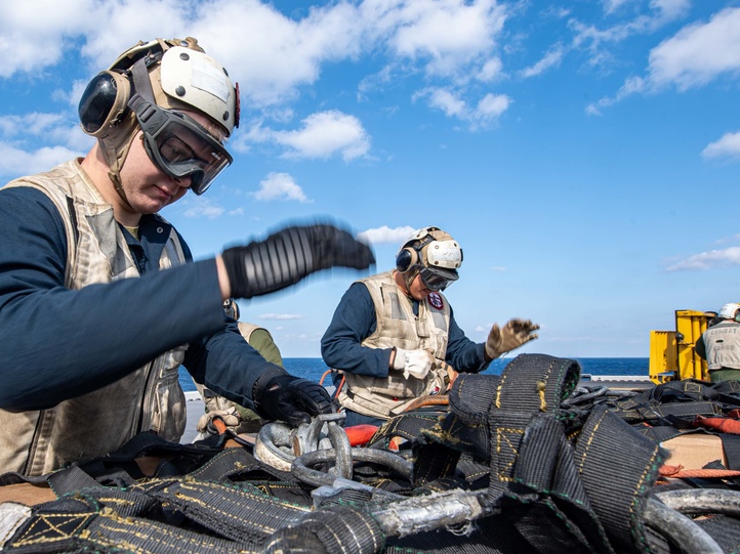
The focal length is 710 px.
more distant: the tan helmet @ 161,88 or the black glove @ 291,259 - The tan helmet.
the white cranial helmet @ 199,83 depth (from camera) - 1039 millimetres.
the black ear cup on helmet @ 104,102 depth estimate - 1033 millimetres.
